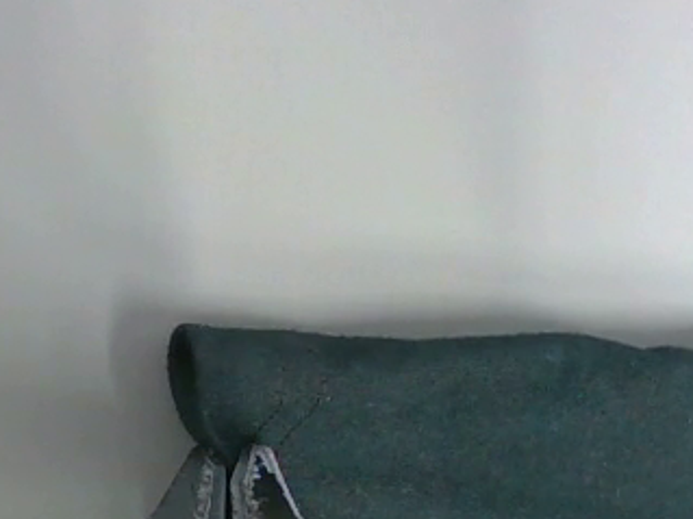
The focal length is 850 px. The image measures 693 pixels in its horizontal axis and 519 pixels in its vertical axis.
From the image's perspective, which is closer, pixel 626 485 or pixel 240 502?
pixel 240 502

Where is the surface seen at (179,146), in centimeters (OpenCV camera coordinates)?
(-2.8, -1.9, 14.1)

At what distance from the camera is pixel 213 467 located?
0.127m

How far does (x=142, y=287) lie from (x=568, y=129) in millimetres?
86

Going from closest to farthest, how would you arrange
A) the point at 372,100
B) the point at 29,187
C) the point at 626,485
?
the point at 29,187
the point at 372,100
the point at 626,485

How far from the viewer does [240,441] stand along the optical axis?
5.53 inches

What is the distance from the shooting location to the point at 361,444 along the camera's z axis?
0.490 feet

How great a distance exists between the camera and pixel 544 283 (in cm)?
17.0

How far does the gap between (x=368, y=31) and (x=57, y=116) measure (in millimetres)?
55

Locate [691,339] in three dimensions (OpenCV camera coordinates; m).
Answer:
(0.070, 0.017, 0.185)

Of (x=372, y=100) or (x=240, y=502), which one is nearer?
(x=240, y=502)

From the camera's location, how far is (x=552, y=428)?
166 millimetres

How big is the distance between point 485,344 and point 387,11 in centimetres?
6.1

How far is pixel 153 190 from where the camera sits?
0.139 metres

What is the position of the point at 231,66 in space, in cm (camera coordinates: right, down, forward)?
(-1.9, -3.2, 14.3)

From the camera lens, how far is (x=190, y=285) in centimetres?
14.2

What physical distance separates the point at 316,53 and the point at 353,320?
0.152 ft

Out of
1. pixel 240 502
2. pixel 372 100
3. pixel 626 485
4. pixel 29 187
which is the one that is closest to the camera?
pixel 240 502

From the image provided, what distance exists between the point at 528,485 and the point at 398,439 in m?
0.032

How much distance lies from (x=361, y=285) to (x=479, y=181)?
3.0cm

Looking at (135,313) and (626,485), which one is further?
(626,485)

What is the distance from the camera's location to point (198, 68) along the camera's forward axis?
0.141 meters

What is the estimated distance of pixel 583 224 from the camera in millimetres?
173
